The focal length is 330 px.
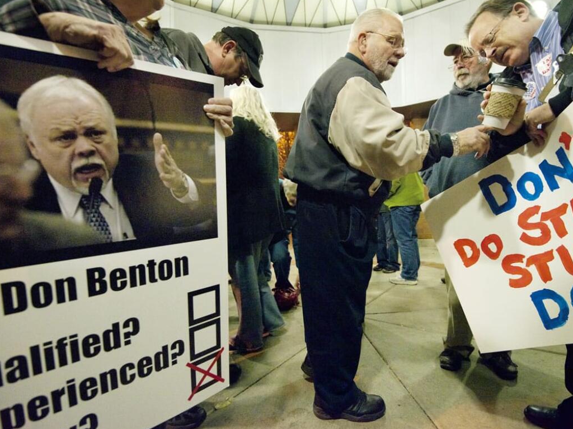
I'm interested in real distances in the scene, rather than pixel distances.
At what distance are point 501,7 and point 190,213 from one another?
5.12ft

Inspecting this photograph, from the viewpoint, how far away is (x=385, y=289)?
3.54 metres

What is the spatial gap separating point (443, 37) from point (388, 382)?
766cm

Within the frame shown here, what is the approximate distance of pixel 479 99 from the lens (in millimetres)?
1682

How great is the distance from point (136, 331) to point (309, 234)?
81 cm

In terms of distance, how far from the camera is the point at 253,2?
8.16m

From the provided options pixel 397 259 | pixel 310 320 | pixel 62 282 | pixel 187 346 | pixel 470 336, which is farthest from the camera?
pixel 397 259

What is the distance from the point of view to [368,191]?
1.40 metres

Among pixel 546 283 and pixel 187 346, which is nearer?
pixel 187 346

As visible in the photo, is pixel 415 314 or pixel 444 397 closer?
pixel 444 397

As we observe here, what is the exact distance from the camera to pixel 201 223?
916 millimetres

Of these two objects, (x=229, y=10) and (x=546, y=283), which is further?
(x=229, y=10)

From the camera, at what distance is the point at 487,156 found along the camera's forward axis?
4.68 ft

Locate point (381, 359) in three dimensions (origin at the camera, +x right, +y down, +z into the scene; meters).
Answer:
(0.58, 0.89, 2.02)

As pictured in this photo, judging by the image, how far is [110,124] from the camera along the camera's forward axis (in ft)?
2.44

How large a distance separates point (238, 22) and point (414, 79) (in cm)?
447

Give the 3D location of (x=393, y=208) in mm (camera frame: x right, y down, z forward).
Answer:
(1228, -68, 3746)

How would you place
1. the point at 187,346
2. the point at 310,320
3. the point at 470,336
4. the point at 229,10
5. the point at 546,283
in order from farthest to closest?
the point at 229,10
the point at 470,336
the point at 310,320
the point at 546,283
the point at 187,346

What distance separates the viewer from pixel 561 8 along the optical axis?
1.13m

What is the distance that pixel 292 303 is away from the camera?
2965mm

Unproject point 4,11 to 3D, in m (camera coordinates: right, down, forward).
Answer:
(-0.52, -0.38, 0.64)

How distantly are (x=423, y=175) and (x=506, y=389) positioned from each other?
46.7 inches

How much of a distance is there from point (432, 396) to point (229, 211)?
4.66ft
